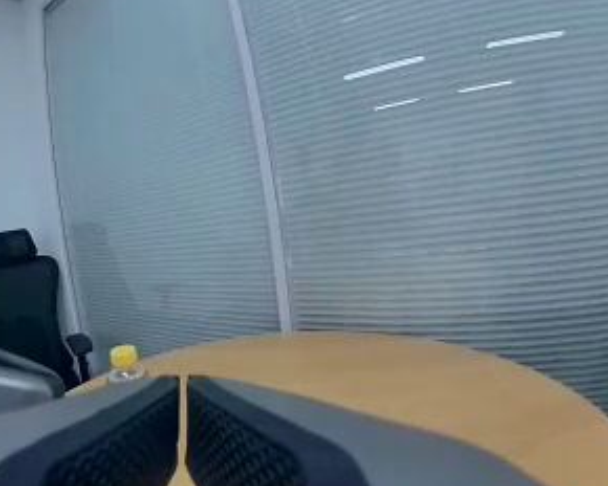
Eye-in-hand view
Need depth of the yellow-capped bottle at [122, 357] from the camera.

402 mm

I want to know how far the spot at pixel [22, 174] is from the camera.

1192 mm

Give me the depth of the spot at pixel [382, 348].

772 mm

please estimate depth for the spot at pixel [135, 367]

416 mm

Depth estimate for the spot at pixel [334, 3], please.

759 mm

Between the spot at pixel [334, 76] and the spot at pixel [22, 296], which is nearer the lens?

the spot at pixel [334, 76]

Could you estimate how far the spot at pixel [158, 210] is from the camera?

1031 mm

